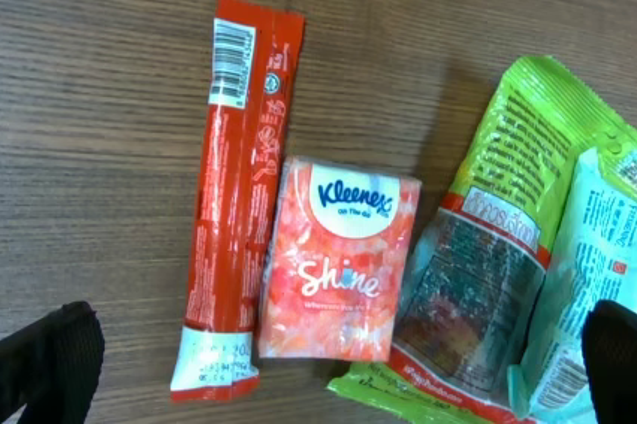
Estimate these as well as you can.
If you read the photo like a line of English text, does the green snack bag at (479,262) come after or before the middle?
Answer: after
Relative to the green snack bag at (479,262), is steering to the right a move away from or toward it?
Answer: toward
